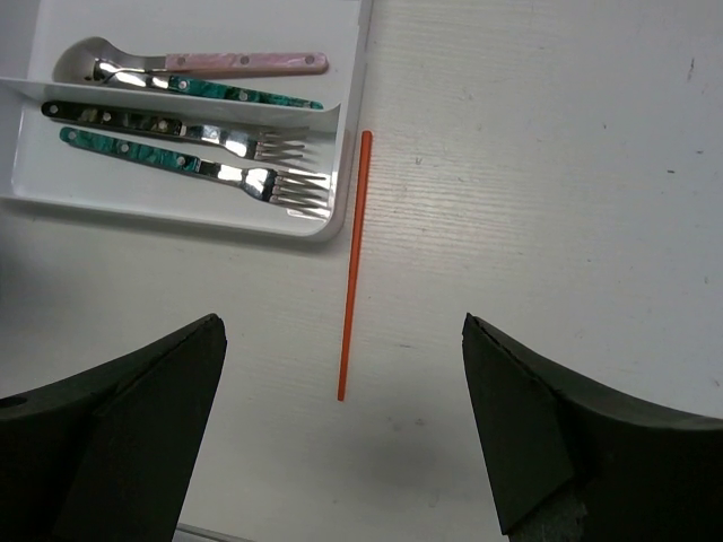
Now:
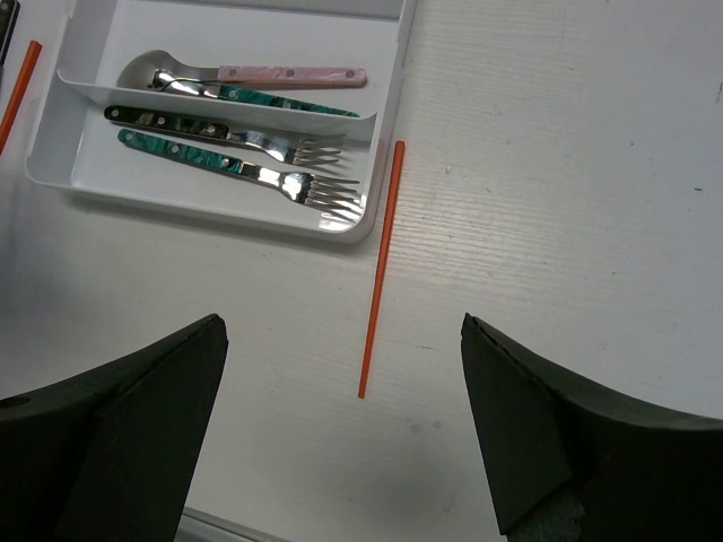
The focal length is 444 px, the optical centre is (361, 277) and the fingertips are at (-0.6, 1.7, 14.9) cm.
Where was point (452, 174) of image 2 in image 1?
[423, 164]
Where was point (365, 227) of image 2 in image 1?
[335, 224]
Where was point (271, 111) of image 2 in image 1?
[227, 104]
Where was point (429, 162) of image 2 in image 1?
[399, 152]
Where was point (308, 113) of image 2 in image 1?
[268, 106]
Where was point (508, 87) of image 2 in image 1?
[478, 69]
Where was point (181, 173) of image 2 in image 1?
[133, 173]
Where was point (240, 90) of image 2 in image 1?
[191, 81]
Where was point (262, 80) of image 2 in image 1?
[215, 69]
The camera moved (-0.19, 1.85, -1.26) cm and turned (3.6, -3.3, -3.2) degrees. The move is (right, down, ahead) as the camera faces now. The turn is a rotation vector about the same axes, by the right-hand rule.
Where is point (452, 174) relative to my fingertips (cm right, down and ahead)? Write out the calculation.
In image 1: (423, 164)
Lens distortion: small
Without the rotation = (423, 164) rotated by (-3.6, 3.3, 3.2) degrees = (454, 197)
Disparity in y = 197 - 174 = 23 px
Pixels from centre = 197 - 277 = -80 px
Depth = (focal length * move down - pixels from centre * move ahead) / disparity = (444 * 1.85 - (-80) * (-1.26)) / 23 = (821.4 - 100.8) / 23 = 720.6 / 23 = 31.3 cm
Right of the camera = (x - centre x) * depth / focal length = (452 - 361) * 31.3 / 444 = 6.4 cm
Down from the camera = (y - centre y) * depth / focal length = (174 - 277) * 31.3 / 444 = -7.3 cm
Offset = (right, down, depth) - fingertips = (6.4, -7.3, 31.3) - (-0.6, 1.7, 14.9) = (7.0, -9.0, 16.4) cm
Between the fingers? no
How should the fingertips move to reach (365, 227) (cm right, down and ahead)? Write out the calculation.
In image 1: (335, 224)
Lens distortion: small
Without the rotation = (335, 224) rotated by (-3.6, 3.3, 3.2) degrees = (363, 252)
Disparity in y = 252 - 227 = 25 px
Pixels from centre = 252 - 277 = -25 px
Depth = (focal length * move down - pixels from centre * move ahead) / disparity = (444 * 1.85 - (-25) * (-1.26)) / 25 = (821.4 - 31.5) / 25 = 789.9 / 25 = 31.6 cm
Right of the camera = (x - centre x) * depth / focal length = (365 - 361) * 31.6 / 444 = 0.3 cm
Down from the camera = (y - centre y) * depth / focal length = (227 - 277) * 31.6 / 444 = -3.6 cm
Offset = (right, down, depth) - fingertips = (0.3, -3.6, 31.6) - (-0.6, 1.7, 14.9) = (0.9, -5.3, 16.7) cm
Between the fingers? no
